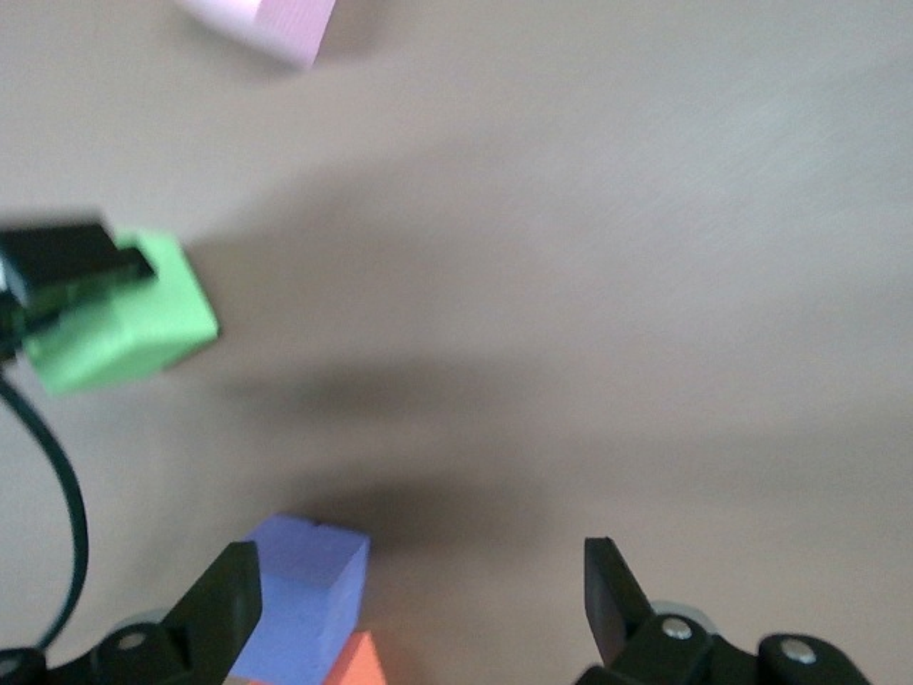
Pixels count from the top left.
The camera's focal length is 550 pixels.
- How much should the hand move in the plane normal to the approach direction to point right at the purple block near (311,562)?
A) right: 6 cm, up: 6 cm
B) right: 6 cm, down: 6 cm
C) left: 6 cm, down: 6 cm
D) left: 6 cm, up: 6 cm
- C
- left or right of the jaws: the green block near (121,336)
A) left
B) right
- A
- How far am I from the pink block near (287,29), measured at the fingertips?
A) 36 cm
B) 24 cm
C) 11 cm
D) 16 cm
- B
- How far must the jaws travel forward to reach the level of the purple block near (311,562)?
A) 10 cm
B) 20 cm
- A
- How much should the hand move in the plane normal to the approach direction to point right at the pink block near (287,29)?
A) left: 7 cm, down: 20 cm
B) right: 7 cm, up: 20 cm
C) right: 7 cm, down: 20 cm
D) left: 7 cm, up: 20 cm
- D
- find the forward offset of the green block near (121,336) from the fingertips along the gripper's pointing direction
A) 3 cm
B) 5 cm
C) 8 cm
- C
